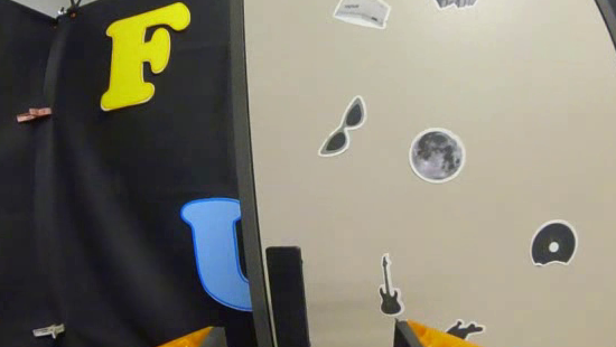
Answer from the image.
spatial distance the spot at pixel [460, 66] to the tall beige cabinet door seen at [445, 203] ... 124 millimeters.
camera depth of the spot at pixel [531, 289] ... 231 millimeters.
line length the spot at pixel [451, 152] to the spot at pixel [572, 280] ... 160 millimeters.
